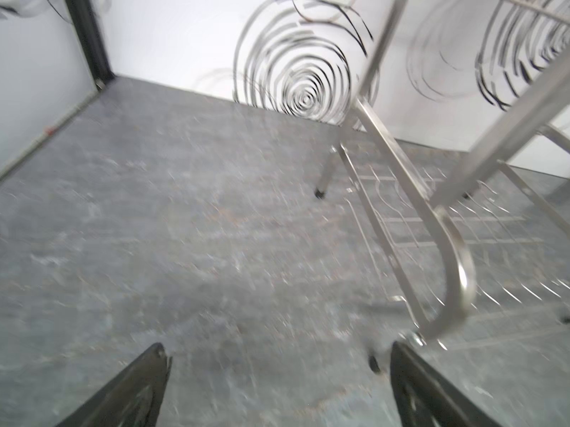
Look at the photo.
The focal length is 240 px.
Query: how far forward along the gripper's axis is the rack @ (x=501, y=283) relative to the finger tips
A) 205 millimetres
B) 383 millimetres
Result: A
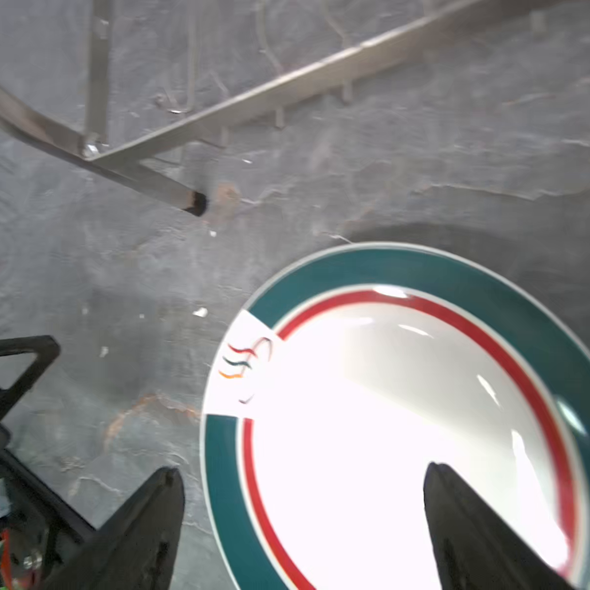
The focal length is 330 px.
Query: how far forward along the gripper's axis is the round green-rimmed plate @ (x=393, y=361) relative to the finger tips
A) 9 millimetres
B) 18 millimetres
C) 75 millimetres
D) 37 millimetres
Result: C
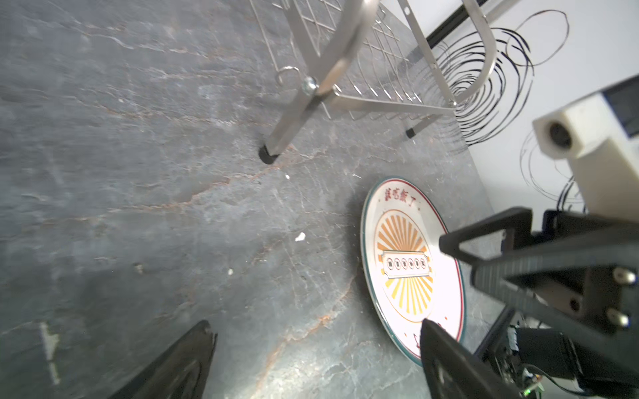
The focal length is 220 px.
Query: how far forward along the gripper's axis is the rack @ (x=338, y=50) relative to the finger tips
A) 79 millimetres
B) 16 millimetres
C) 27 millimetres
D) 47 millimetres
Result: A
